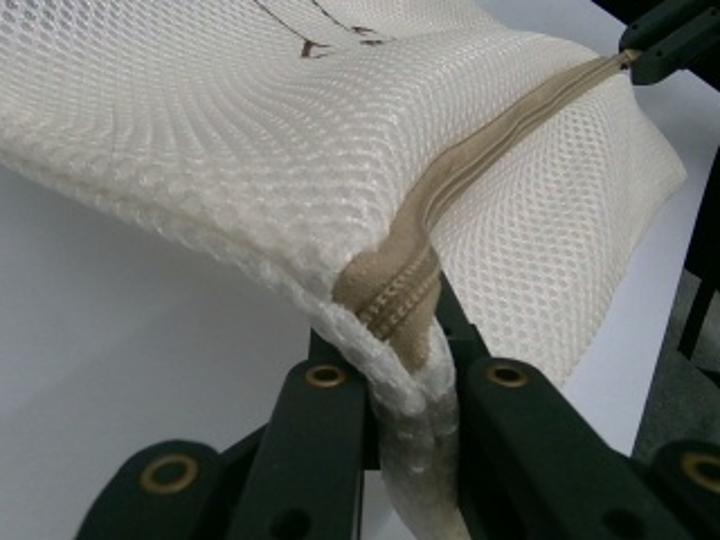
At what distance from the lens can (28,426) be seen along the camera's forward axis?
0.338 ft

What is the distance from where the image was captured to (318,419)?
62 mm

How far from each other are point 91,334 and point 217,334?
31mm

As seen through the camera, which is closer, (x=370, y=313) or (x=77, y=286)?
(x=370, y=313)

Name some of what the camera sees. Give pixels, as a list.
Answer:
- mesh bag [230, 145]
- zipper tape [399, 280]

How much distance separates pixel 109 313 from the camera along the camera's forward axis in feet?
0.407

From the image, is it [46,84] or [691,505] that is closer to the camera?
[691,505]

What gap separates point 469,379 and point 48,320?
0.342ft

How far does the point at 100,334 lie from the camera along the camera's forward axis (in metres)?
0.120

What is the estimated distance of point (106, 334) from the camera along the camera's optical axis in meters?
0.121

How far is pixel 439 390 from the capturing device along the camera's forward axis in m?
0.072

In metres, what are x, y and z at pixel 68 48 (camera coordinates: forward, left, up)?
(0.129, 0.080, 0.061)

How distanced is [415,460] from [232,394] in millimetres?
67

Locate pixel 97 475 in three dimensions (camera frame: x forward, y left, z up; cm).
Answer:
(10.3, 5.7, -4.5)

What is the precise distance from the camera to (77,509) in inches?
3.90

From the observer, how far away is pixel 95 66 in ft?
0.433

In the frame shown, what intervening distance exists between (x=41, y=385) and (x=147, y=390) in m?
0.023

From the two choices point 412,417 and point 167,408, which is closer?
point 412,417
